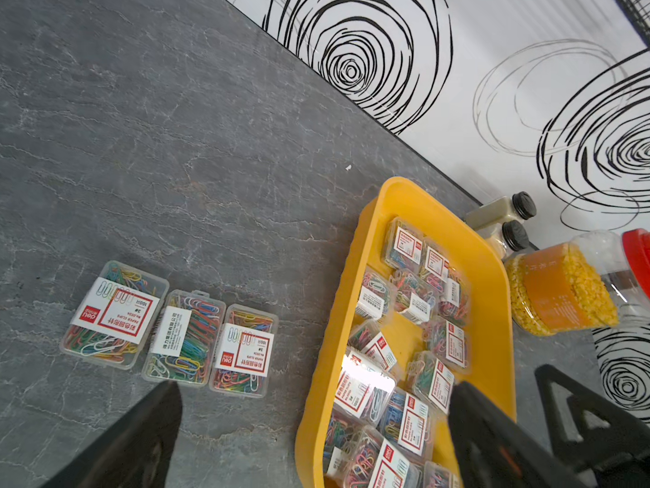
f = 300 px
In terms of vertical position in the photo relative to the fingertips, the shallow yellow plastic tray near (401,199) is further up.
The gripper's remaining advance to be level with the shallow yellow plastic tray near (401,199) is 33.0 centimetres.
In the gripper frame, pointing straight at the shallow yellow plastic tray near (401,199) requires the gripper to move down.
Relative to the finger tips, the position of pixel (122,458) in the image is lower.
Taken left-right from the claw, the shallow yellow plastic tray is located 12.1 centimetres right.
